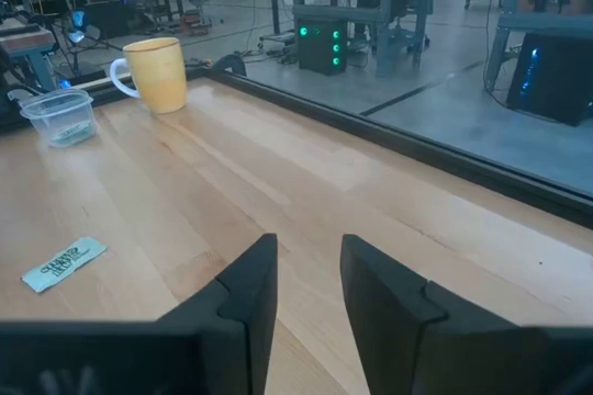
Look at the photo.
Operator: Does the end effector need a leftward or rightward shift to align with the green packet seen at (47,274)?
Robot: Pretty sure it's left.
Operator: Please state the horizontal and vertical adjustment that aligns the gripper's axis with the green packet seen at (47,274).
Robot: It's 0.20 metres to the left and 0.11 metres down in the gripper's frame.
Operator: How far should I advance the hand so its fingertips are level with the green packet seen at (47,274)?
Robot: About 0.16 metres, forward only.
